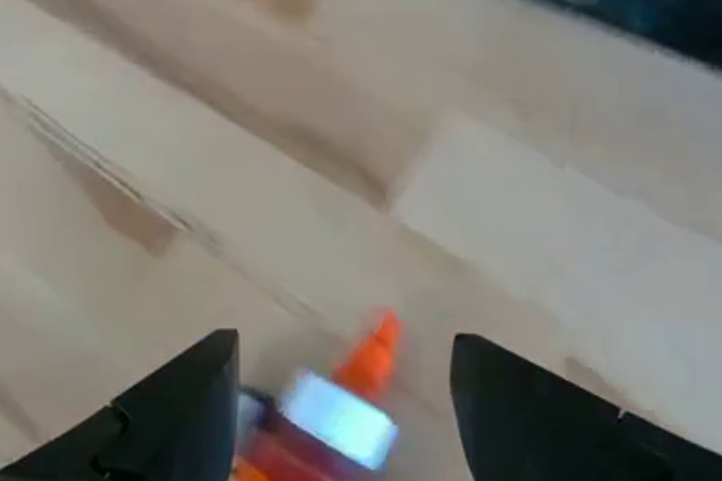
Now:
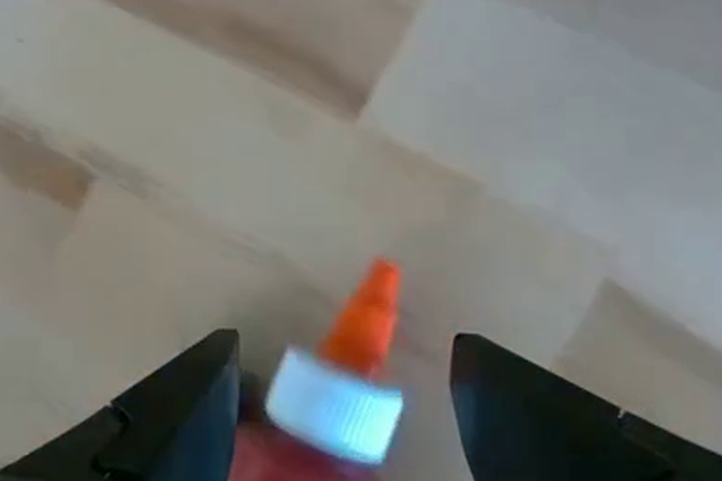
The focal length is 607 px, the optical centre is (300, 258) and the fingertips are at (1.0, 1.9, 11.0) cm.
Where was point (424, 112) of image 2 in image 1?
[435, 210]
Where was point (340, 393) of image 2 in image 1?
[343, 402]
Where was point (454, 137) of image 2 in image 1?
[456, 230]
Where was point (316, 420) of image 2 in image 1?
[320, 420]
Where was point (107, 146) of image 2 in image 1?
[193, 210]
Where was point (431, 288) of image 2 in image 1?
[424, 342]
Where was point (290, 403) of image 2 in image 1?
[300, 402]
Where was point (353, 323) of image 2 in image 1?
[360, 356]
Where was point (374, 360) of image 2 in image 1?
[372, 387]
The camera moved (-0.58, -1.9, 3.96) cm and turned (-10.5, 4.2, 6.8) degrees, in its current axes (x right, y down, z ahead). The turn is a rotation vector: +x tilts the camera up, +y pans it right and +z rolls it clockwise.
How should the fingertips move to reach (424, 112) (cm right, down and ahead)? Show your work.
Same point in image 1: (435, 210)
Lens distortion: small
Without the rotation = (435, 210) rotated by (10.5, -4.2, -6.8) degrees = (379, 83)
Parallax in x = 379 − 424 = -45 px
Pixels from centre = 379 − 300 = 79 px
Depth = (focal length × move right − pixels from centre × move ahead) / parallax = (607 × (-0.58) − 79 × 3.96) / (-45) = (-352.06 − 312.84) / (-45) = -664.9 / (-45) = 14.8 cm
Right of the camera = (x − centre x) × depth / focal length = (424 − 300) × 14.8 / 607 = 3.0 cm
Down from the camera = (y − centre y) × depth / focal length = (112 − 258) × 14.8 / 607 = -3.6 cm
Offset = (right, down, depth) − fingertips = (3.0, -3.6, 14.8) − (1.0, 1.9, 11.0) = (2.0, -5.5, 3.8) cm
If I closed now, would that point be between the fingertips? no
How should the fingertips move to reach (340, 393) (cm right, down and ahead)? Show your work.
Same point in image 1: (343, 402)
Lens distortion: small
Without the rotation = (343, 402) rotated by (10.5, -4.2, -6.8) degrees = (308, 285)
Parallax in y = 285 − 393 = -108 px
Pixels from centre = 285 − 258 = 27 px
Depth = (focal length × move down − pixels from centre × move ahead) / parallax = (607 × (-1.9) − 27 × 3.96) / (-108) = (-1153.3 − 106.92) / (-108) = -1260.22 / (-108) = 11.7 cm
Right of the camera = (x − centre x) × depth / focal length = (340 − 300) × 11.7 / 607 = 0.8 cm
Down from the camera = (y − centre y) × depth / focal length = (393 − 258) × 11.7 / 607 = 2.6 cm
Offset = (right, down, depth) − fingertips = (0.8, 2.6, 11.7) − (1.0, 1.9, 11.0) = (-0.2, 0.7, 0.7) cm
If I closed now, would that point be between the fingertips? yes
